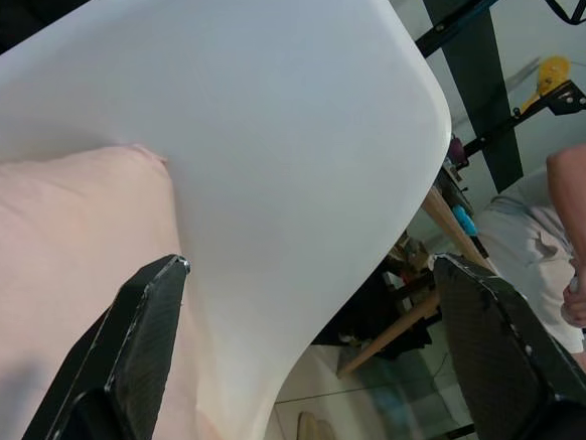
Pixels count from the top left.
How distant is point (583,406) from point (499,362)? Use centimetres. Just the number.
1.6
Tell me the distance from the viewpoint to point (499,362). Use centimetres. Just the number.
7.9
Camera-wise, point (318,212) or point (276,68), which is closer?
point (276,68)
